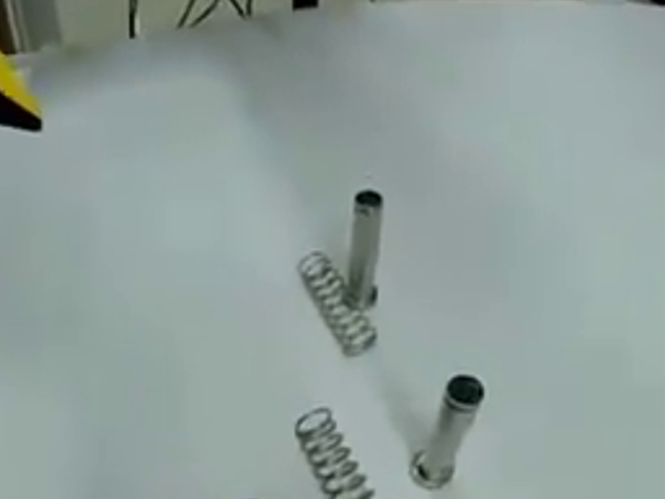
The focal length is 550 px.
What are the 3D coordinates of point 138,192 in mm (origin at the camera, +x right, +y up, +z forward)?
(-115, 35, 312)

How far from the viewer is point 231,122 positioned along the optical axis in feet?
1.209

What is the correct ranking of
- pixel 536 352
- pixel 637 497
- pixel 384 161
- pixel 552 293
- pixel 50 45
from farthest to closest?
1. pixel 50 45
2. pixel 384 161
3. pixel 552 293
4. pixel 536 352
5. pixel 637 497

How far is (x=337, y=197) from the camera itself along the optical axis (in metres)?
0.310

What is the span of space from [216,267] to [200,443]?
9.6 cm

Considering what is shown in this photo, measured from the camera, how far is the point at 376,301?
255 millimetres

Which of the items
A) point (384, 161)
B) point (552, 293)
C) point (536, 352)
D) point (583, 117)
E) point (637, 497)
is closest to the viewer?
point (637, 497)

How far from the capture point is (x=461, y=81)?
0.430 m

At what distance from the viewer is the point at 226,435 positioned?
0.663 feet

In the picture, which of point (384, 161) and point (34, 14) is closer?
point (384, 161)

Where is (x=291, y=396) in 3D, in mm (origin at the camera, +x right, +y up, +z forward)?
(-17, -60, 217)

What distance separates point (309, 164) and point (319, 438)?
0.596 ft

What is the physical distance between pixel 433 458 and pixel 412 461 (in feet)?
0.064

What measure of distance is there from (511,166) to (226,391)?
0.232 m

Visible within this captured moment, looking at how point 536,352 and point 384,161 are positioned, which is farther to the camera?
point 384,161

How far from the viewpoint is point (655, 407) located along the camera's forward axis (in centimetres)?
21.2

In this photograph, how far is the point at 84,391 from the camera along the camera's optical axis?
0.695 ft

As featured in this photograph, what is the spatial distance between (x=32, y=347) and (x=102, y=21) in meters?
2.911

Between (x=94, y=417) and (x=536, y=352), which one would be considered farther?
(x=536, y=352)

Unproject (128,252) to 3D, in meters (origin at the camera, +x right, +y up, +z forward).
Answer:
(-0.107, -0.001, 0.275)

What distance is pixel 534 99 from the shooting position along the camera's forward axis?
0.414 m

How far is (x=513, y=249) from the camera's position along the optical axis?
0.284 meters

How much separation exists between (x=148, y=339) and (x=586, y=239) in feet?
0.789
